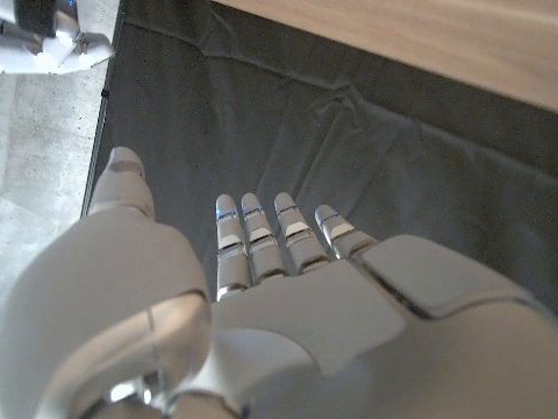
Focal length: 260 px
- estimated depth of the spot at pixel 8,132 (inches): 27.7
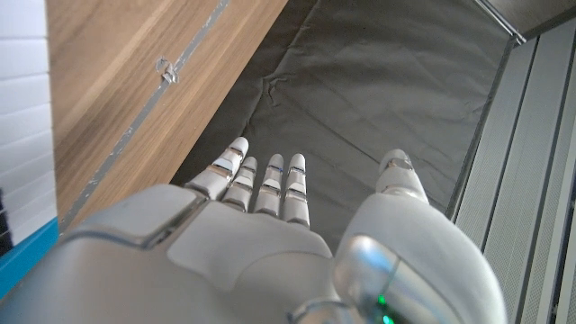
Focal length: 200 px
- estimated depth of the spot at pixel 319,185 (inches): 23.8
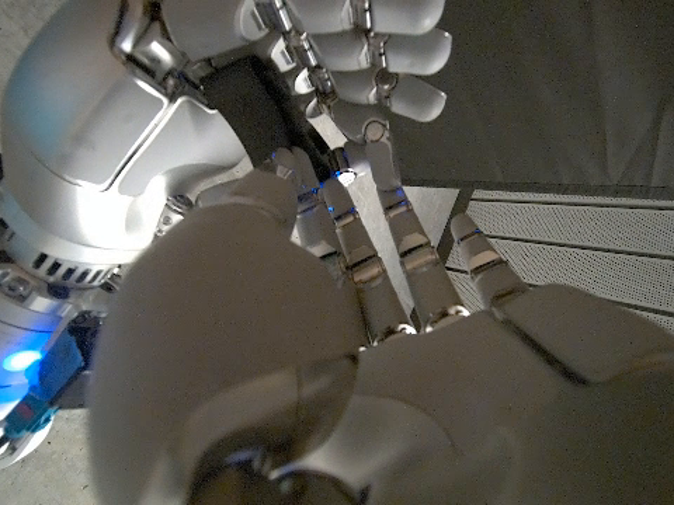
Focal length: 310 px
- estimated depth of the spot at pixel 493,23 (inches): 18.3
